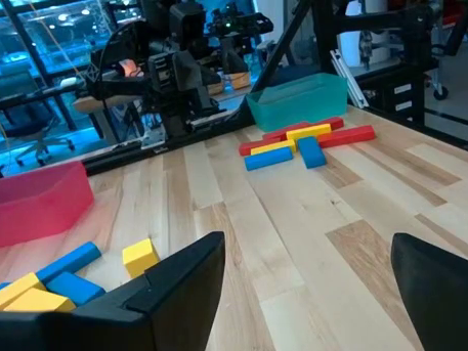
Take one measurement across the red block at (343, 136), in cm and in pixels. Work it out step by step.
True span: about 7.5 cm
Opposite edges: (319, 141), (374, 131)
Span in pixels = sqrt((374 - 319)^2 + (141 - 131)^2) = 56 px
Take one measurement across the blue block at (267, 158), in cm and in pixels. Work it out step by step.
True span: about 6.5 cm
Opposite edges: (245, 164), (291, 152)
Span in pixels = sqrt((291 - 245)^2 + (164 - 152)^2) = 48 px
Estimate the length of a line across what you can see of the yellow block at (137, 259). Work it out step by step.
True span: about 2.9 cm
Opposite edges: (125, 265), (154, 251)
Span in pixels = sqrt((154 - 125)^2 + (265 - 251)^2) = 32 px
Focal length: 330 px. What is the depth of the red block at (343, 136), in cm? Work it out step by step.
Depth = focal length * true span / span in pixels = 330 * 7.5 / 56 = 44.2 cm
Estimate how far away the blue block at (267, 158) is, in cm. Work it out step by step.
Depth = focal length * true span / span in pixels = 330 * 6.5 / 48 = 44.7 cm
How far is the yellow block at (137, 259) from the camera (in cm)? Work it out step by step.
Depth = focal length * true span / span in pixels = 330 * 2.9 / 32 = 29.9 cm
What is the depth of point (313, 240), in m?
0.308
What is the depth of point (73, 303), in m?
0.275
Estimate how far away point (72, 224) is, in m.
0.430
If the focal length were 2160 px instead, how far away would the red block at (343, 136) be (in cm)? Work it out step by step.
Depth = focal length * true span / span in pixels = 2160 * 7.5 / 56 = 289.3 cm
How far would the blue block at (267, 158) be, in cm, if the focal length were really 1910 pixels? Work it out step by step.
Depth = focal length * true span / span in pixels = 1910 * 6.5 / 48 = 258.6 cm
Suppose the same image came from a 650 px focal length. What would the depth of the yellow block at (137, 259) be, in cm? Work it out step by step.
Depth = focal length * true span / span in pixels = 650 * 2.9 / 32 = 58.9 cm
